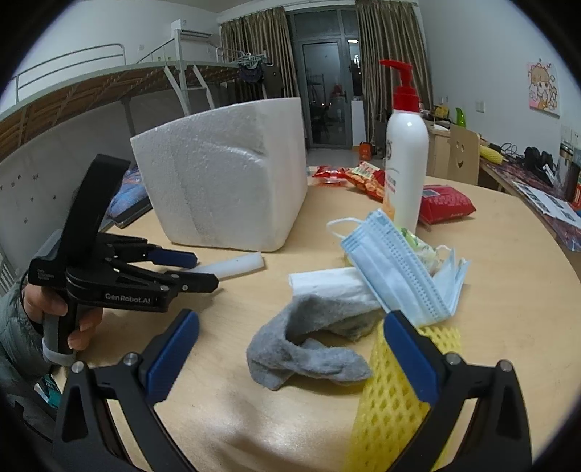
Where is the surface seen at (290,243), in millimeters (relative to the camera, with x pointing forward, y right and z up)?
(257, 0, 4)

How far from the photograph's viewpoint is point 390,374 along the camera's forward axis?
0.336 feet

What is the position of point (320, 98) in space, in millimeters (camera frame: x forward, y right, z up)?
(2998, 469, 2390)

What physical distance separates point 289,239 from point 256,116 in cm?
14.7

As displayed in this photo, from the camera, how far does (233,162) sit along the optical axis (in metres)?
0.19

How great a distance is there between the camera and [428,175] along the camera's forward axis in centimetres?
136.4

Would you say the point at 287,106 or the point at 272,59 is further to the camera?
the point at 272,59

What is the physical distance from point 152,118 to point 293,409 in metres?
3.02

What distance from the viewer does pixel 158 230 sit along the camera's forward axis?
0.33 metres

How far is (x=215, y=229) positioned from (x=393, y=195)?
0.20 metres

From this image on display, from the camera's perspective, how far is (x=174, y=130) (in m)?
0.17

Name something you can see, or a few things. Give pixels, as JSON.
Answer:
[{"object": "grey sock", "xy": [309, 348]}]

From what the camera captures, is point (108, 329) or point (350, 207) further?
point (350, 207)

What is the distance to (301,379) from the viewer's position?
5.24 inches

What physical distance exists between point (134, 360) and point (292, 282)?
13.3 centimetres

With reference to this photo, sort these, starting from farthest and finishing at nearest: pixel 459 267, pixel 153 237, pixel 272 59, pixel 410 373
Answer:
pixel 272 59, pixel 153 237, pixel 459 267, pixel 410 373

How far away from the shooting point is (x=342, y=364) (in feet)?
0.32

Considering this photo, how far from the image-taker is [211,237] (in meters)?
0.25
